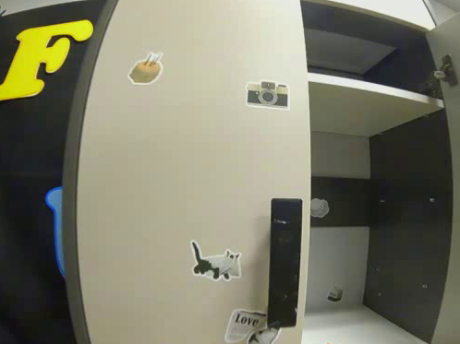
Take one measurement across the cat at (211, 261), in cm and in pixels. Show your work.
Actual size ≈ 4.8 cm
Edges: (196, 258), (240, 269)
Size in the image = √((240 - 196)² + (269 - 258)²) = 45 px
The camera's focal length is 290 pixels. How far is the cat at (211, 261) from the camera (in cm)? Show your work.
Depth = focal length · actual size / size in the image = 290 · 4.8 / 45 = 30.9 cm
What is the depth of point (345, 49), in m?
0.479
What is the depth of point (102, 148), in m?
0.287
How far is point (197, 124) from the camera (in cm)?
29.9
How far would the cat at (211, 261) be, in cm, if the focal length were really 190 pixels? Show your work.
Depth = focal length · actual size / size in the image = 190 · 4.8 / 45 = 20.3 cm
